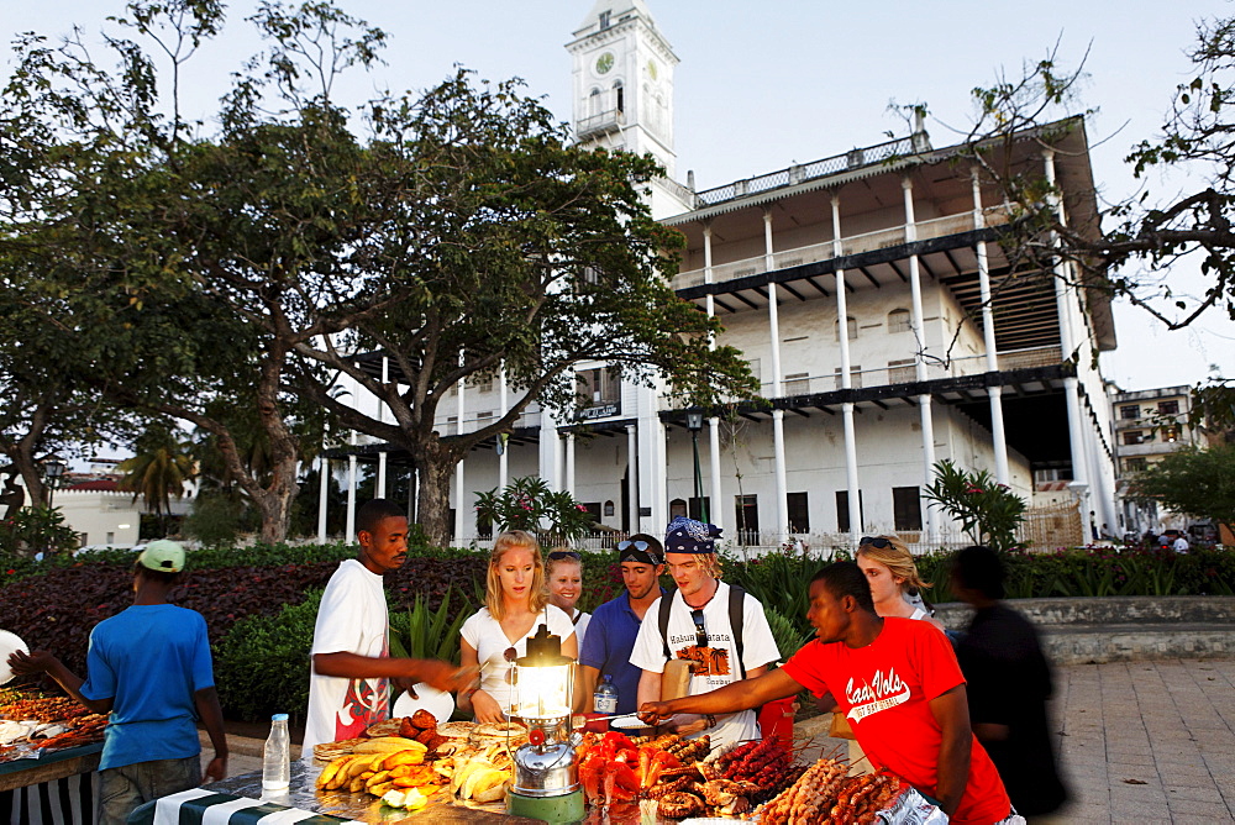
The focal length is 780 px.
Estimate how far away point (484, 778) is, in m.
2.646
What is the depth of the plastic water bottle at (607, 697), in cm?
343.2
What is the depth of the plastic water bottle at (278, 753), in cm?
261.5
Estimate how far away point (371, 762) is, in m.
2.689
